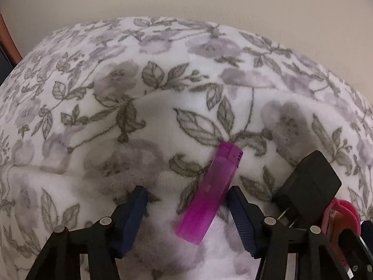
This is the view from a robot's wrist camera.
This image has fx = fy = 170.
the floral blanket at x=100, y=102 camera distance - 6.4 inches.
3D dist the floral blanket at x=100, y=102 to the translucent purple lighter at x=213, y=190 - 5.8 inches.
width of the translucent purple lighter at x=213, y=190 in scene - 0.8 inches.
